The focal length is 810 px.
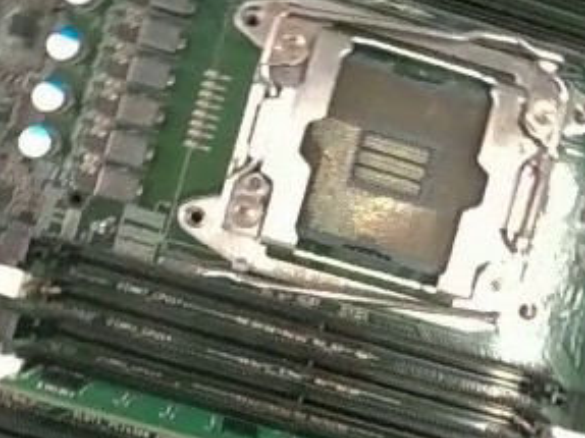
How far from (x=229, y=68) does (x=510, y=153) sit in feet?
0.261

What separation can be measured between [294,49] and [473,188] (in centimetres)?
6.1

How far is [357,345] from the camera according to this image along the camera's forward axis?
0.220 m

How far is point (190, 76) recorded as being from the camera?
0.219 metres

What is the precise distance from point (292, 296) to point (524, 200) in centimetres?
6.9

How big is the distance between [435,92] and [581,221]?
5.5cm

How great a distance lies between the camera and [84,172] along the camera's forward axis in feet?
0.714

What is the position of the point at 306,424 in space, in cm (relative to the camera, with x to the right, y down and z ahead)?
(0.4, 5.6, 21.9)

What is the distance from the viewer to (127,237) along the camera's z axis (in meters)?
0.219

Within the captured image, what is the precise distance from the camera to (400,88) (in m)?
0.218

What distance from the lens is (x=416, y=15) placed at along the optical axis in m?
0.221

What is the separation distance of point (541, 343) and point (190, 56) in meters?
0.125

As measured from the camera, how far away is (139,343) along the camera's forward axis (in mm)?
216

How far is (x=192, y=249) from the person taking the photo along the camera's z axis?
0.720ft

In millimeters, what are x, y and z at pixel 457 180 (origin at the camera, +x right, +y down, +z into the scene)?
(45, -11, 219)

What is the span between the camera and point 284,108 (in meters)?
0.213

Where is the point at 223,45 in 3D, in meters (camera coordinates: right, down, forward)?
(-0.019, -0.047, 0.219)

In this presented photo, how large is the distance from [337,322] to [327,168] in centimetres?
4.2
